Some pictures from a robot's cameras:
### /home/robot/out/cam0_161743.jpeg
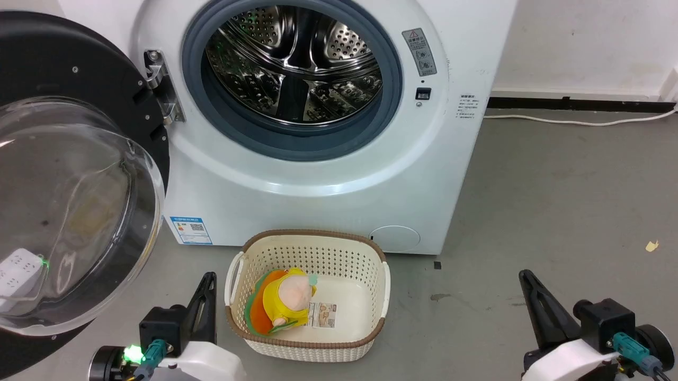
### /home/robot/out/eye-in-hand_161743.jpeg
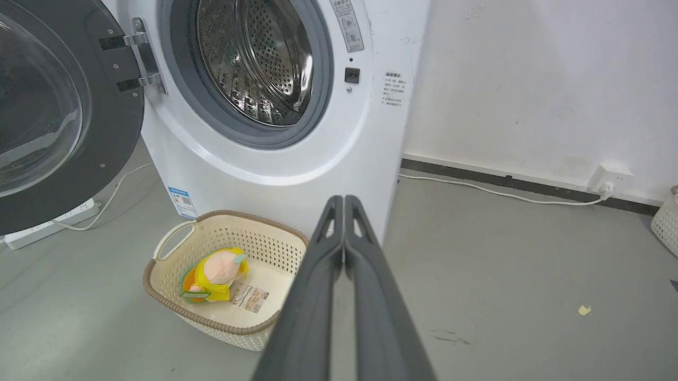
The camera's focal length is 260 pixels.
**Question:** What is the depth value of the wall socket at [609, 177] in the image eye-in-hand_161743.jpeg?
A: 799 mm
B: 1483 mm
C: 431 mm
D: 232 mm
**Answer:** A

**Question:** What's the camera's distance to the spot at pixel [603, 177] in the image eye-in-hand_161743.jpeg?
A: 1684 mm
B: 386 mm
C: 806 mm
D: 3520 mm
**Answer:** C

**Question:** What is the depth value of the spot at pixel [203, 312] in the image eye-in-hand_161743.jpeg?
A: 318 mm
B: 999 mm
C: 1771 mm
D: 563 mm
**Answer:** D

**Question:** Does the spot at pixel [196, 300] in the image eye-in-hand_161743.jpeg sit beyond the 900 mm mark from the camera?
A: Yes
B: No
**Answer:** B

